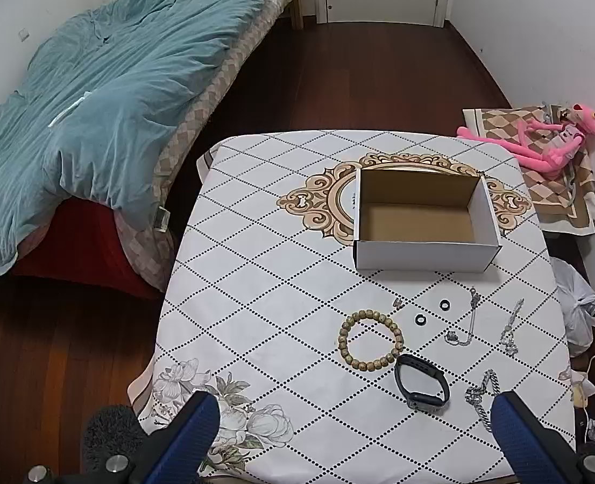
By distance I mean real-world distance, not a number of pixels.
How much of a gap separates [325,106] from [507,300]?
1.256 meters

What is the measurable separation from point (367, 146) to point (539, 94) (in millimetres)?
974

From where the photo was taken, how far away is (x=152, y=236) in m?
0.613

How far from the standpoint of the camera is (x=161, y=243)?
2.071 ft

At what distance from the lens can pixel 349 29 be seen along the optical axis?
1996 millimetres

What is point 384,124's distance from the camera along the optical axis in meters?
1.295

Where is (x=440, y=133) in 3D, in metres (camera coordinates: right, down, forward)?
(0.571, -0.475, 1.235)

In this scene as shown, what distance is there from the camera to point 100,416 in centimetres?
35.9

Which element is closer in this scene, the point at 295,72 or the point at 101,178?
the point at 101,178

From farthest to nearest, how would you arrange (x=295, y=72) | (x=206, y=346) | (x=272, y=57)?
(x=272, y=57)
(x=295, y=72)
(x=206, y=346)

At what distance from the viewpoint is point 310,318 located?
15.90 inches

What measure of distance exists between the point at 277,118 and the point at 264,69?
1.854 feet

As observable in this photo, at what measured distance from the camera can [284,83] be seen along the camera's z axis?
158.6cm

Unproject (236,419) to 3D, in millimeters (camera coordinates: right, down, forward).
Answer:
(-80, 204, 346)

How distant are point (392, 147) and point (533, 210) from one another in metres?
0.270

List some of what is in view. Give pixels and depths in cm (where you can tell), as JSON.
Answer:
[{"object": "black band watch", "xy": [422, 387]}, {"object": "thick silver chain", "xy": [482, 400]}, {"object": "teal duvet", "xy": [98, 109], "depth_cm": 52.6}, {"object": "table", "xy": [264, 308], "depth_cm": 42.1}, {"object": "wooden bead bracelet", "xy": [370, 342]}, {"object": "open white cardboard box", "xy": [426, 254], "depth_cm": 38.1}]

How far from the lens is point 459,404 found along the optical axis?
0.313 meters

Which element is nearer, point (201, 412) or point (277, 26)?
point (201, 412)
